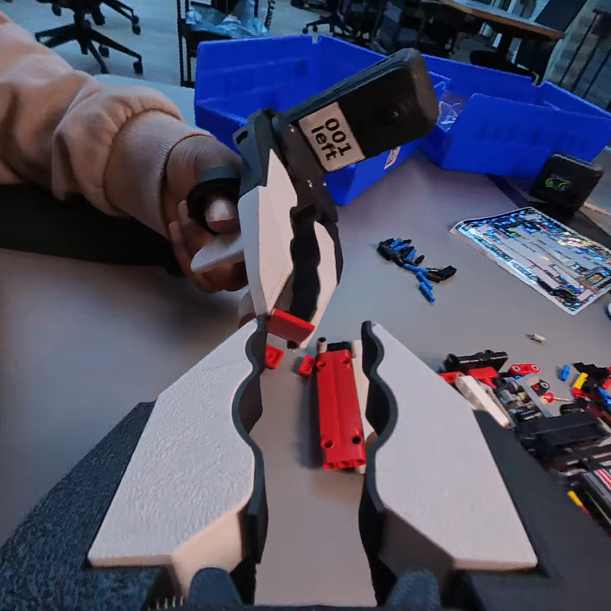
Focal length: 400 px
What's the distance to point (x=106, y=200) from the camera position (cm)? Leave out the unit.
30.9
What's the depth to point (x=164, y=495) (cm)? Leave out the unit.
6.9
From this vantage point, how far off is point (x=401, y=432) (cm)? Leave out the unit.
8.2
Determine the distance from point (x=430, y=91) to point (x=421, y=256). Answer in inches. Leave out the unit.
7.4
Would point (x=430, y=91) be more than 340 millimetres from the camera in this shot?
no
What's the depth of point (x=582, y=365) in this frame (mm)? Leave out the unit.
322
